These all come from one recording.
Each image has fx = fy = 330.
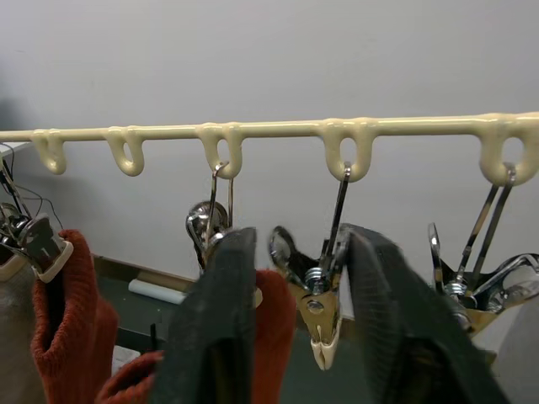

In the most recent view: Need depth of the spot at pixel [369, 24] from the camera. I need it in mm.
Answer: 663
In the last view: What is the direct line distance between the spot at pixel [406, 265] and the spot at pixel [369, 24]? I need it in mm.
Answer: 716
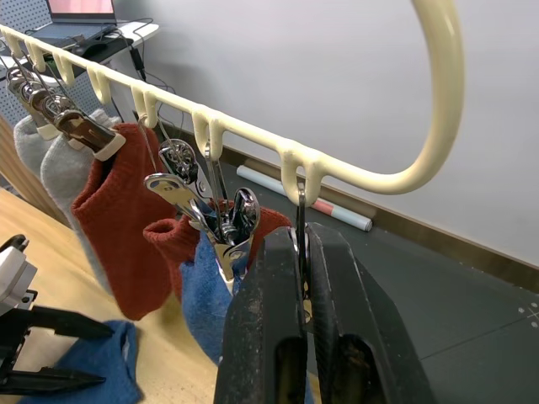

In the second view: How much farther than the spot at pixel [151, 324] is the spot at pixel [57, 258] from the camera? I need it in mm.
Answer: 68
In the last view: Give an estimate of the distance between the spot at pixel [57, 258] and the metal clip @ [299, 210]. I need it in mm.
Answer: 410
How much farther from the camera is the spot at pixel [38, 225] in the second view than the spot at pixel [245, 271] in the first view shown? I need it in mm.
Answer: 370
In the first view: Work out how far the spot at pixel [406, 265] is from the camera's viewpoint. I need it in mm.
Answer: 76
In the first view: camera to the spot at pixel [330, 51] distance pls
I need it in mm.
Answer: 707
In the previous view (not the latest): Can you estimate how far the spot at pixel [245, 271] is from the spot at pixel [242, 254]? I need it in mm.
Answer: 6
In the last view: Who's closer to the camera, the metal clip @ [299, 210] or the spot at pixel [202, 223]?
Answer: metal clip @ [299, 210]
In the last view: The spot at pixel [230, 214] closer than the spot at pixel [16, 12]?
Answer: Yes.
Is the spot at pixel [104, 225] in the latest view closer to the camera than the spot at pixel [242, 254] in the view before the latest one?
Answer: No.
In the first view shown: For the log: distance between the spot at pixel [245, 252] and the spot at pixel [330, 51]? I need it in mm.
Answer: 722
